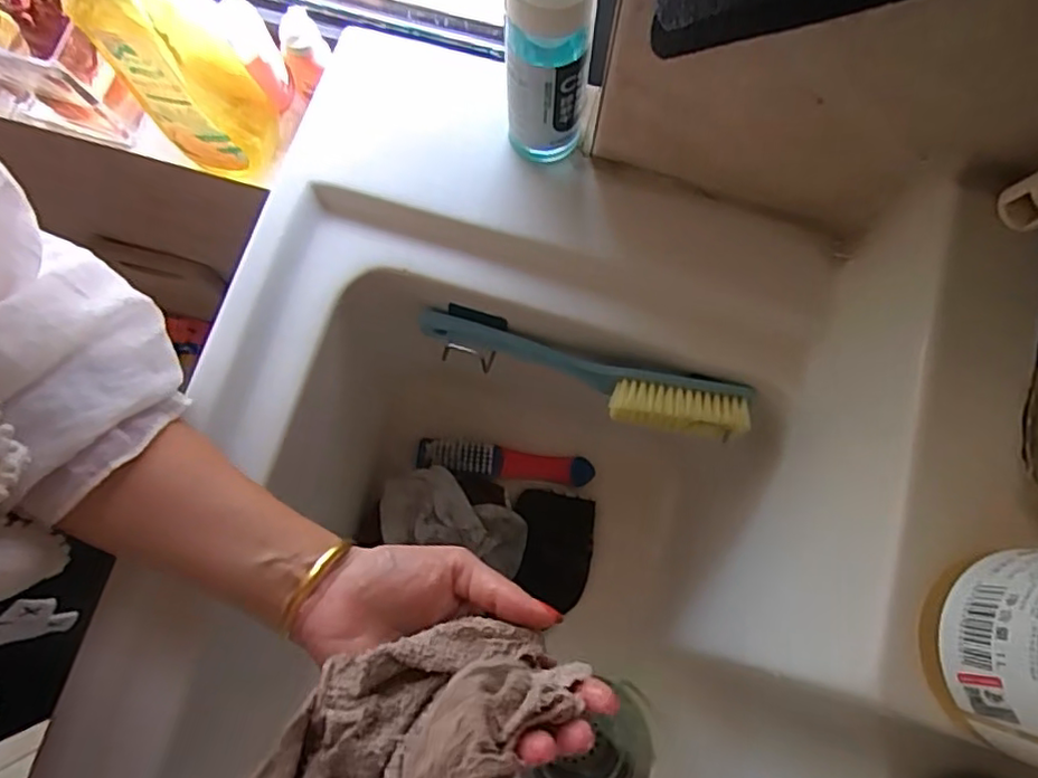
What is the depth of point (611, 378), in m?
0.439
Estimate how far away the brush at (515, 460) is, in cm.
59.2
